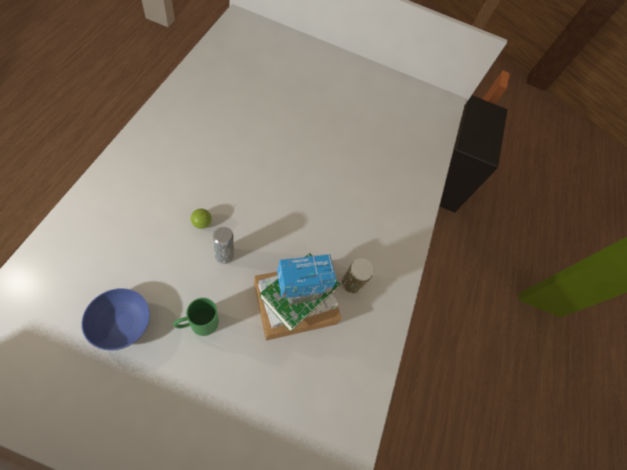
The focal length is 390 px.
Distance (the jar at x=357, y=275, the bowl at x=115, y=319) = 635 mm
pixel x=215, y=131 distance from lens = 1333 mm
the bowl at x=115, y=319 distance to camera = 999 mm
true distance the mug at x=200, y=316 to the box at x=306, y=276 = 349 mm
